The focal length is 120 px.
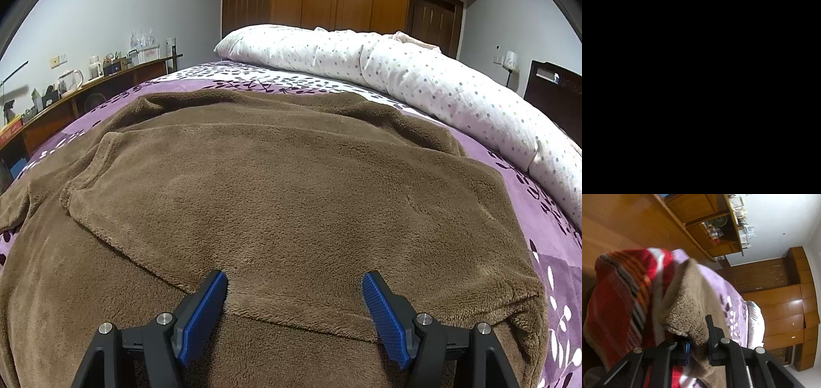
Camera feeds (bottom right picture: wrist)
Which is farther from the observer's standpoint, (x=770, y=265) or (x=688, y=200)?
(x=770, y=265)

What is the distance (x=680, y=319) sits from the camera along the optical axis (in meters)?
0.078

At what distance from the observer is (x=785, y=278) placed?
2.824m

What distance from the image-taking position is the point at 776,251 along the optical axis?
264.1 centimetres

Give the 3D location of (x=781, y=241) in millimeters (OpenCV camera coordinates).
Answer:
(1966, -1193, 2151)

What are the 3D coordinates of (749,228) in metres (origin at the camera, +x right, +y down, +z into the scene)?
(0.918, -1.164, 1.796)

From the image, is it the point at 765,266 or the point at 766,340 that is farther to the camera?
the point at 765,266

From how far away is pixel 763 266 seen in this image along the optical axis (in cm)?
318.1

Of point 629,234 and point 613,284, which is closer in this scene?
point 613,284

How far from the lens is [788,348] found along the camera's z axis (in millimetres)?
2542

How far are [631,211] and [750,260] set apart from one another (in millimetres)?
3314

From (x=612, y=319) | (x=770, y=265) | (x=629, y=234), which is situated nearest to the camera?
(x=612, y=319)

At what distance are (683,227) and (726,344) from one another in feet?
4.198

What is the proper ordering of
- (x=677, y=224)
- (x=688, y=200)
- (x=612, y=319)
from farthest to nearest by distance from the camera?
1. (x=677, y=224)
2. (x=688, y=200)
3. (x=612, y=319)

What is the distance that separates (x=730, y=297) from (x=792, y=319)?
2.924 meters

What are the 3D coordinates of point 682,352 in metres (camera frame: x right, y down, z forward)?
(-0.013, 0.043, 0.072)

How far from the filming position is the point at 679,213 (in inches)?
37.93

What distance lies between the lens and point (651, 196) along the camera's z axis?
684 mm

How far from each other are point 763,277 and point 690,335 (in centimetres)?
360.4

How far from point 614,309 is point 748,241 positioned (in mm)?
2364

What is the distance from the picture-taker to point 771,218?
4.921 feet

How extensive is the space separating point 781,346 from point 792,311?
3.018 feet

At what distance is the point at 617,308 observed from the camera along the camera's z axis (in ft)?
0.319
